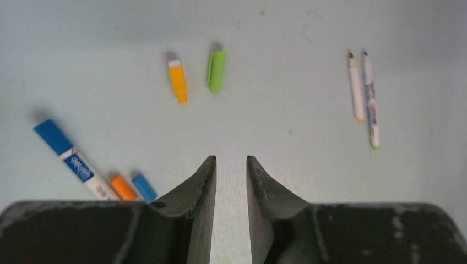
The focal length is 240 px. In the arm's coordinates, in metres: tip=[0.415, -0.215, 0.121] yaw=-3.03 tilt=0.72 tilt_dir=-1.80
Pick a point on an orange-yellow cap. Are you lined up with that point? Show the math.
Orange-yellow cap: pixel (119, 183)
Where the gripper would land, going straight down: (203, 128)
Gap right in the picture ≈ -0.087 m
Gap up in the picture ≈ -0.051 m
Picture right, in the arm's axes = (cos(yaw), sin(yaw)) = (cos(-3.03), sin(-3.03)) = (-0.994, -0.111)
Picture up, in the arm's axes = (-sin(yaw), cos(yaw)) = (0.111, -0.994)
Move = gap right · picture right + gap up · picture up = -0.087 · (-0.994, -0.111) + (-0.051) · (0.111, -0.994) = (0.081, 0.060) m
New position = tip + move = (0.415, -0.215) + (0.081, 0.060) = (0.496, -0.155) m
Distance to move = √(0.081² + 0.060²) = 0.101 m
Lined up (within 0.02 m)? 0.101 ≥ 0.02, so no
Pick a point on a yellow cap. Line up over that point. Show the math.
Yellow cap: pixel (175, 70)
Where the gripper would land, going straight down: (203, 128)
Gap right in the picture ≈ -0.027 m
Gap up in the picture ≈ 0.059 m
Picture right, in the arm's axes = (cos(yaw), sin(yaw)) = (cos(-3.03), sin(-3.03)) = (-0.994, -0.111)
Picture up, in the arm's axes = (-sin(yaw), cos(yaw)) = (0.111, -0.994)
Move = gap right · picture right + gap up · picture up = -0.027 · (-0.994, -0.111) + 0.059 · (0.111, -0.994) = (0.033, -0.056) m
New position = tip + move = (0.415, -0.215) + (0.033, -0.056) = (0.448, -0.271) m
Distance to move = √(0.033² + (-0.056)²) = 0.065 m
Lined up before moving (within 0.02 m)? 0.065 ≥ 0.02, so no
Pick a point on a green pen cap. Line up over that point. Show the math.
Green pen cap: pixel (218, 56)
Where the gripper would land, going straight down: (203, 128)
Gap right in the picture ≈ 0.015 m
Gap up in the picture ≈ 0.073 m
Picture right, in the arm's axes = (cos(yaw), sin(yaw)) = (cos(-3.03), sin(-3.03)) = (-0.994, -0.111)
Picture up, in the arm's axes = (-sin(yaw), cos(yaw)) = (0.111, -0.994)
Move = gap right · picture right + gap up · picture up = 0.015 · (-0.994, -0.111) + 0.073 · (0.111, -0.994) = (-0.007, -0.074) m
New position = tip + move = (0.415, -0.215) + (-0.007, -0.074) = (0.408, -0.289) m
Distance to move = √((-0.007)² + (-0.074)²) = 0.074 m
Lined up before moving (within 0.02 m)? 0.074 ≥ 0.02, so no
